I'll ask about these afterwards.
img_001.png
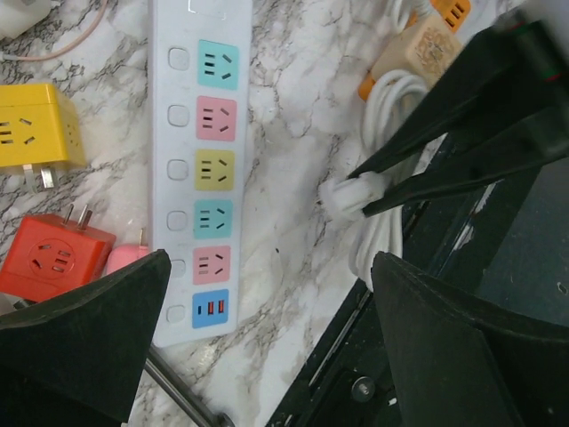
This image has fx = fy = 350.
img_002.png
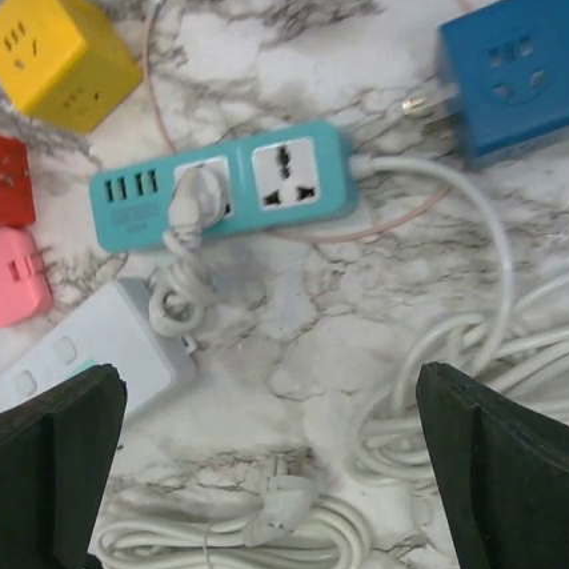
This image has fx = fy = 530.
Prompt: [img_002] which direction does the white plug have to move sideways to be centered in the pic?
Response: Right.

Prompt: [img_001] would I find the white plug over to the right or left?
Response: Left.

